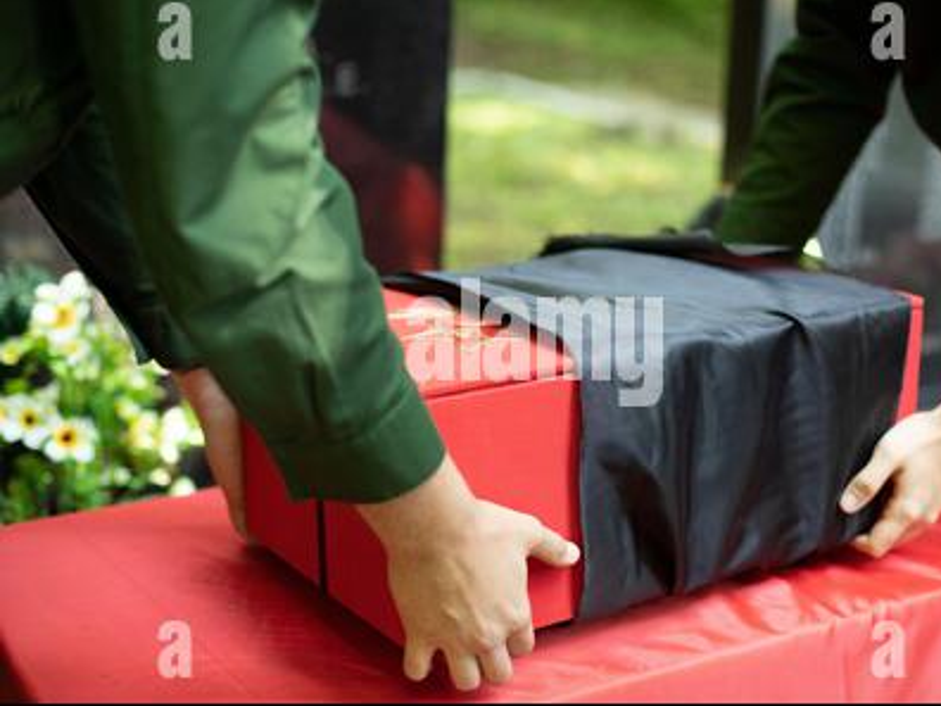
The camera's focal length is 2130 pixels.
How far is the black fabric cover near (x=718, y=412) located from point (x=120, y=431) (feet)? Answer in a sentence.

The actual distance between the black fabric cover near (x=718, y=412) and point (x=120, y=431) is close to 3.0 feet.

Taking point (x=333, y=429) as the closer one, how much farther is point (x=728, y=524) (feet)? Answer in a sentence.

The distance from the camera to point (x=728, y=524) exceeds that to point (x=333, y=429) by 0.9 feet.

distance from point (x=184, y=246) to the red box near (x=483, y=448) (feet)? Answer in a sentence.

Measured point to point, point (x=184, y=246) and the red box near (x=483, y=448) are 1.0 feet apart.

need distance point (x=333, y=429) to point (x=728, y=524)
(Unit: feet) Answer in a sentence.

Between point (x=333, y=429) and point (x=728, y=524), the distance is 1.3 feet.

what is distance of the black fabric cover to the camera
(Unit: feet) Answer in a sentence.

The camera is separated from the black fabric cover by 5.3 feet.

